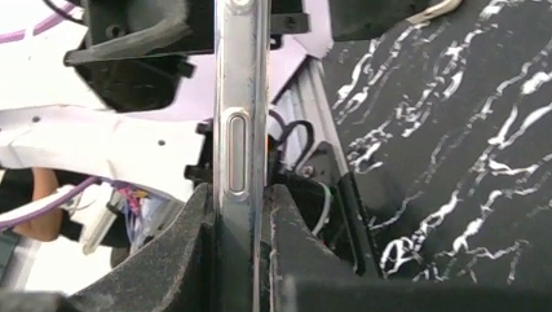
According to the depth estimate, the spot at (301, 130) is 71 centimeters from the camera.
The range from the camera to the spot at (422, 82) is 52 centimeters.
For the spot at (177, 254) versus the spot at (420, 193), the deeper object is the spot at (420, 193).
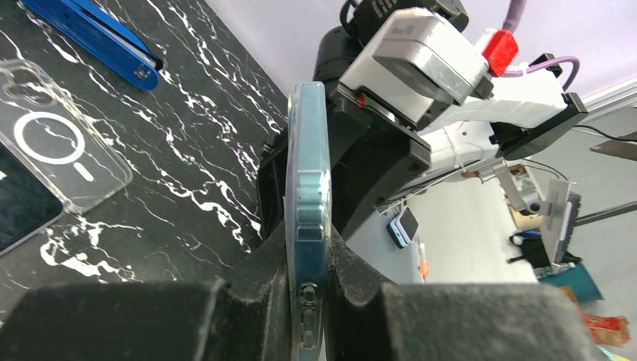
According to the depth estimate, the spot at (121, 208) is 34 centimeters from the camera.
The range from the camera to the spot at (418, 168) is 21 centimeters.
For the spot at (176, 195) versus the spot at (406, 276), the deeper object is the spot at (406, 276).
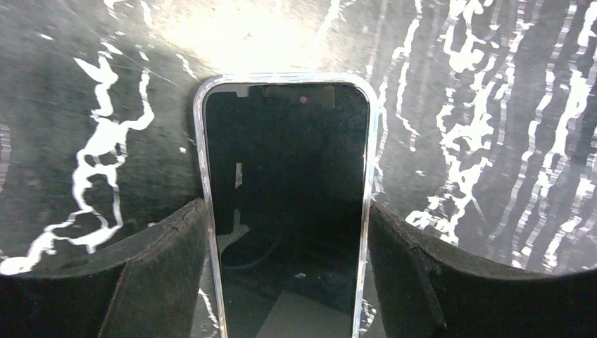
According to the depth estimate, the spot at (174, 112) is 13 centimeters from the camera.
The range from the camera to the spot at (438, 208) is 21 centimeters.
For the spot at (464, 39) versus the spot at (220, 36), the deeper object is the spot at (464, 39).
